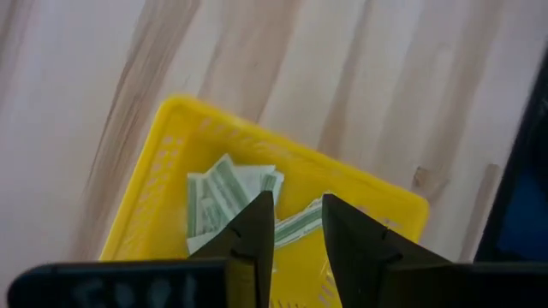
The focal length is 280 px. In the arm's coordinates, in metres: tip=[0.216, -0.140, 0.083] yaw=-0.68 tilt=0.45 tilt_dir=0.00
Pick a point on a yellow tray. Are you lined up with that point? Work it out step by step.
Yellow tray: pixel (197, 133)
Going straight down, the gripper lands at: (252, 178)
Error right in the picture ~ -0.034 m
Error up in the picture ~ 0.029 m
Picture right, in the arm's axes = (cos(yaw), sin(yaw)) = (cos(-0.68), sin(-0.68)) = (0.778, -0.629)
Picture up, in the arm's axes = (-sin(yaw), cos(yaw)) = (0.629, 0.778)
Move = error right * picture right + error up * picture up = -0.034 * (0.778, -0.629) + 0.029 * (0.629, 0.778) = (-0.008, 0.044) m
Goal = tip + move = (0.216, -0.140) + (-0.008, 0.044) = (0.208, -0.096) m
Length of the move = sqrt((-0.008)**2 + 0.044**2) = 0.045 m
Lined up (within 0.02 m)? 0.045 >= 0.02, so no
